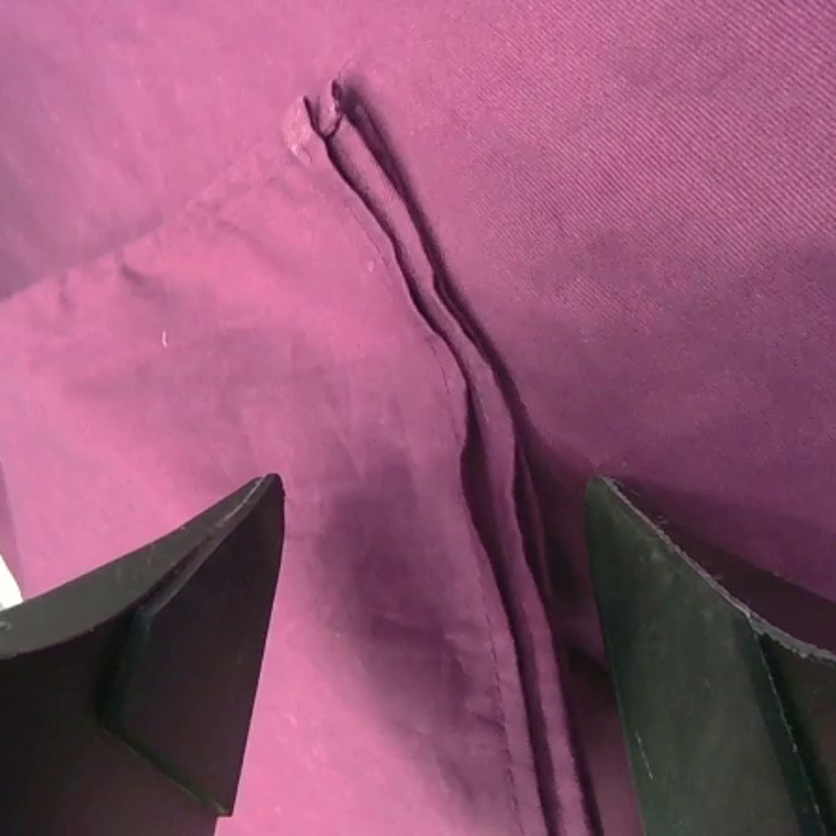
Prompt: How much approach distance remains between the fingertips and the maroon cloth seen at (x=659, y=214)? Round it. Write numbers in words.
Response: Two centimetres.

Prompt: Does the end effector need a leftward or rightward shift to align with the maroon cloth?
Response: Right.

